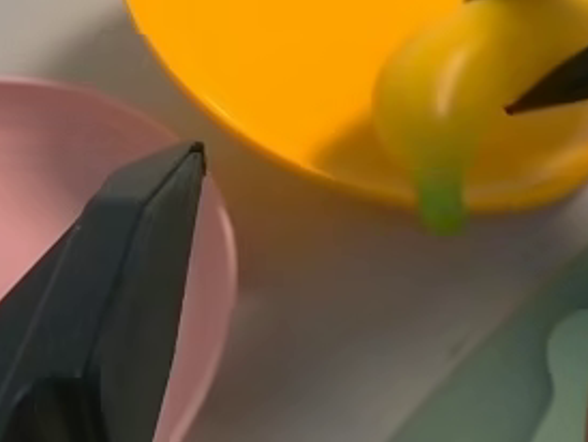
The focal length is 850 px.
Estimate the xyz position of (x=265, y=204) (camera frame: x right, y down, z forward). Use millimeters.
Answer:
(-9, -5, 267)

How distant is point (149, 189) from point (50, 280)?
1.9cm

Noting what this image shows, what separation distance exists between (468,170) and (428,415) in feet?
0.241

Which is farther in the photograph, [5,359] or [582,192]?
[582,192]

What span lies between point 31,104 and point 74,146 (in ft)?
0.076

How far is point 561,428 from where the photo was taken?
20.2cm

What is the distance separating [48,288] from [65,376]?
1.3 centimetres

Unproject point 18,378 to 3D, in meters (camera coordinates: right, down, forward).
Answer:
(-0.025, 0.014, 0.082)

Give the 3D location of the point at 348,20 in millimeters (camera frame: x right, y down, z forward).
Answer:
(21, -77, 321)

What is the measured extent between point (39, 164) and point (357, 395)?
0.132 meters

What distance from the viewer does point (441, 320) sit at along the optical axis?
0.758 ft

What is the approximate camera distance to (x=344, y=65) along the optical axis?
0.303 m

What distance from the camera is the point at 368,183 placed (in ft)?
0.824

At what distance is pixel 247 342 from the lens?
233mm

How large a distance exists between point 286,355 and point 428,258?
5.0cm

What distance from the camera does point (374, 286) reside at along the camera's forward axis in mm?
241

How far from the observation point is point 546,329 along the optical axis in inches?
8.78

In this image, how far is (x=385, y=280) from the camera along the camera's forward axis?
24.3cm

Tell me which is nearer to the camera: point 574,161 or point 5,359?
point 5,359

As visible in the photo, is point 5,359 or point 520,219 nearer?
point 5,359

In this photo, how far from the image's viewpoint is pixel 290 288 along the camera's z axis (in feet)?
0.800
